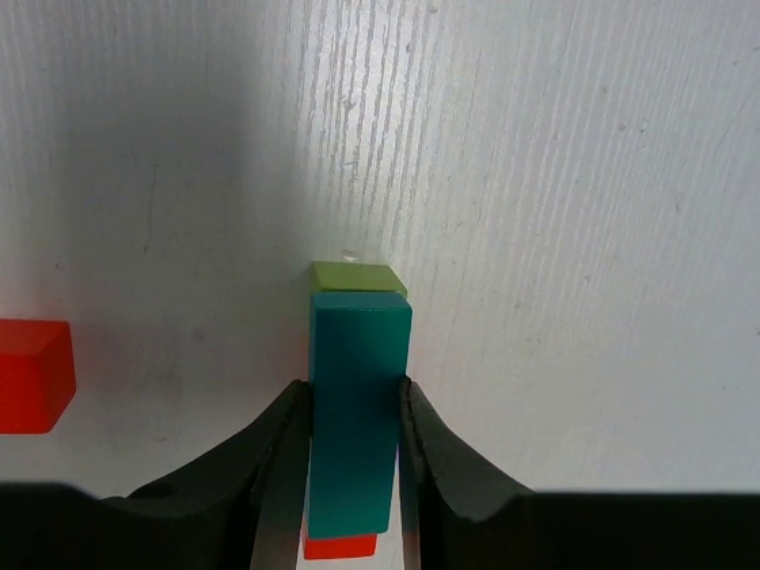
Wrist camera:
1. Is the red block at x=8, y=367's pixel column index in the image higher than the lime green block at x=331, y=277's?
no
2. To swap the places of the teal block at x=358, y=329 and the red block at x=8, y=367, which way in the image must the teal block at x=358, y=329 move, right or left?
left
